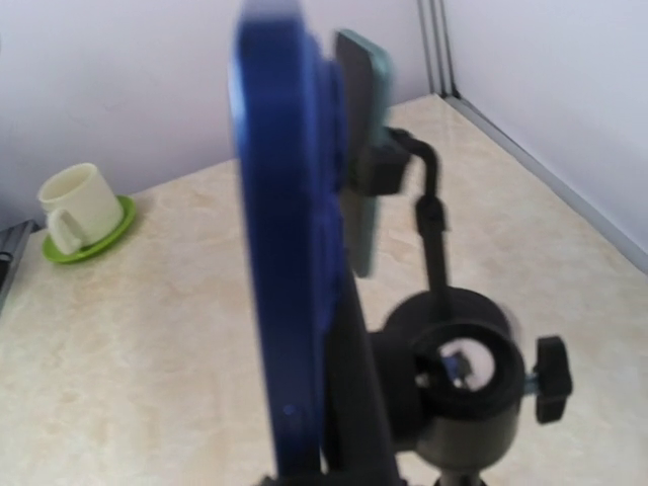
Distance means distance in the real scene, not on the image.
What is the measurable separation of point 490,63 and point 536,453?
529 mm

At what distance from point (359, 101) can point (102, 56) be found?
0.59 meters

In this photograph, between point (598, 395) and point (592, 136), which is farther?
point (592, 136)

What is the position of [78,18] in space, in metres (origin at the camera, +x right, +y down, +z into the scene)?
(-0.344, -0.321, 0.663)

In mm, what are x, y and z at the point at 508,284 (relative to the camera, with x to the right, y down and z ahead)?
(177, 38, 464)

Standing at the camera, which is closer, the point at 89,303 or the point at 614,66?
the point at 614,66

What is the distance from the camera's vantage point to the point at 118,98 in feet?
2.44

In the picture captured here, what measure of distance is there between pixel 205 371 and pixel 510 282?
29.8cm

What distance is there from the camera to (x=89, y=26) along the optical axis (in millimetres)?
675

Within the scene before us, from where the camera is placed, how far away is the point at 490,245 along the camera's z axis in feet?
1.68

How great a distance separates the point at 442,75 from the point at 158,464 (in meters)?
0.71

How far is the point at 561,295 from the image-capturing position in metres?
0.44

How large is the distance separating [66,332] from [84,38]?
420 mm

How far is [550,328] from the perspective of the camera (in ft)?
1.36

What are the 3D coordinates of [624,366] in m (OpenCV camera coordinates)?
(0.241, 0.097, 0.366)

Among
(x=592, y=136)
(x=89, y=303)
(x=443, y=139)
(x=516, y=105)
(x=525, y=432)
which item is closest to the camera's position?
(x=525, y=432)

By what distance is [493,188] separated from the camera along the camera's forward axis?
0.58 m

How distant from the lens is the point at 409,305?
45.6 cm

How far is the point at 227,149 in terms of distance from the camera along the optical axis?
83.2 centimetres

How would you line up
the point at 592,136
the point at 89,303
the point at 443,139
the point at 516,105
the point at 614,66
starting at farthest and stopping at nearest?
the point at 443,139 > the point at 516,105 > the point at 89,303 > the point at 592,136 > the point at 614,66

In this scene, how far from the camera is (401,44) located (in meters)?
0.80

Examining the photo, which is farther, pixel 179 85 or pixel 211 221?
pixel 179 85

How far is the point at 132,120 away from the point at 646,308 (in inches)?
28.57
